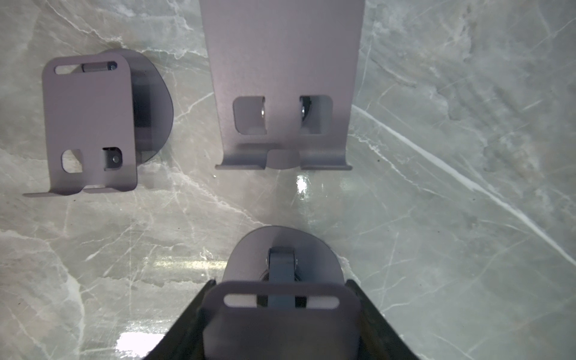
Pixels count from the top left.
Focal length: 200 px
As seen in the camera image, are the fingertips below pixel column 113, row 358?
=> No.
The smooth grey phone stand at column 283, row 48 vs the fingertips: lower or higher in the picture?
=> Higher.
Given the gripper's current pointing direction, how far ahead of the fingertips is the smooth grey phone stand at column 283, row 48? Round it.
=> Approx. 3 centimeters.
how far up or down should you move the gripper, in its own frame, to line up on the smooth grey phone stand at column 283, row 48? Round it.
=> Up by 9 centimeters.
